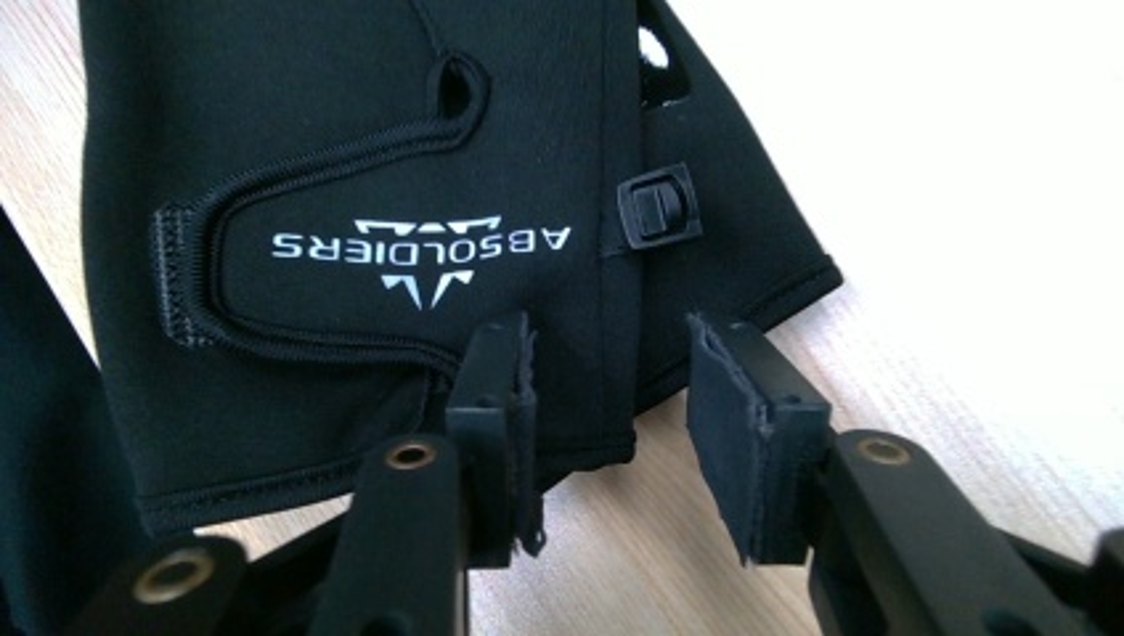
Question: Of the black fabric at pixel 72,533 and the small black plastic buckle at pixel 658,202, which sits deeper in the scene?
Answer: black fabric

